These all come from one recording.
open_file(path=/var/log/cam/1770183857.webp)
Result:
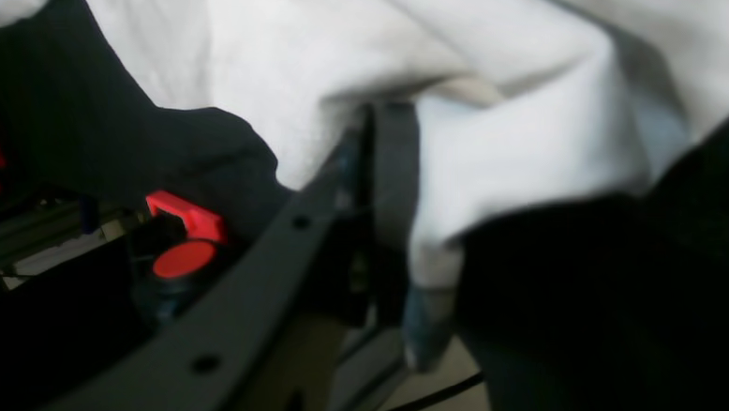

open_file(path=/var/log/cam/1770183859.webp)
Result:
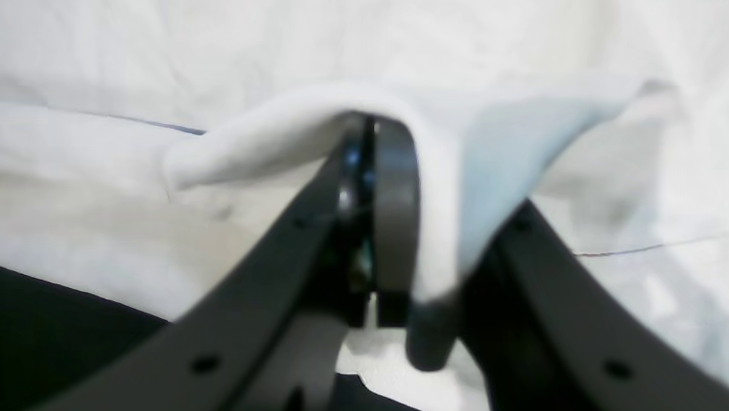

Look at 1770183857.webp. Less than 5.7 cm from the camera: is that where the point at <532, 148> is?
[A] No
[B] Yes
A
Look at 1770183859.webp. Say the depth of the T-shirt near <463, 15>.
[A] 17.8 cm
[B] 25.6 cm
A
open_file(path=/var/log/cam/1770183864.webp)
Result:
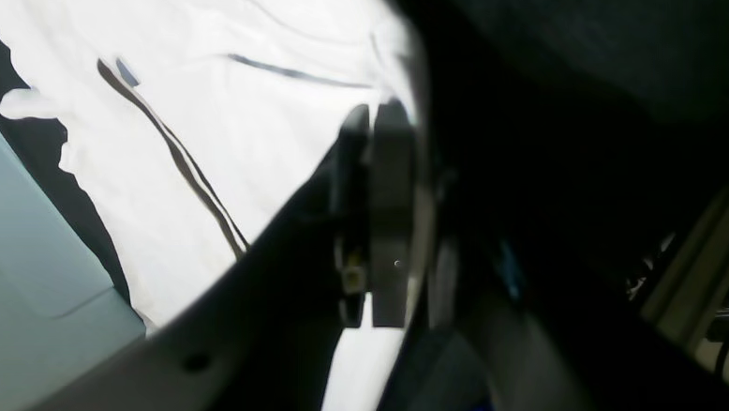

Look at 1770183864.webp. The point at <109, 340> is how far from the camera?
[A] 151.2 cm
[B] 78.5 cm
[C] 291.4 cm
B
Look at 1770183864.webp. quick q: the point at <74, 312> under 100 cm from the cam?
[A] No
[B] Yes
B
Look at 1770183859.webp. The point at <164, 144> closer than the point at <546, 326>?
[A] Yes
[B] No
B
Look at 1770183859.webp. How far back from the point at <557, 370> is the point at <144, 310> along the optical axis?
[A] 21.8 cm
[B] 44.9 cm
A
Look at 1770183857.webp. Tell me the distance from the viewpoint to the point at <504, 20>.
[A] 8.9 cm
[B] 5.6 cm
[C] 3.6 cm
A
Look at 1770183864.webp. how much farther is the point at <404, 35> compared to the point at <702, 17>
2.6 cm.
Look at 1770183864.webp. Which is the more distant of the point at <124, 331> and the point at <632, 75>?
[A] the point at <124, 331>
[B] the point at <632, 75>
A
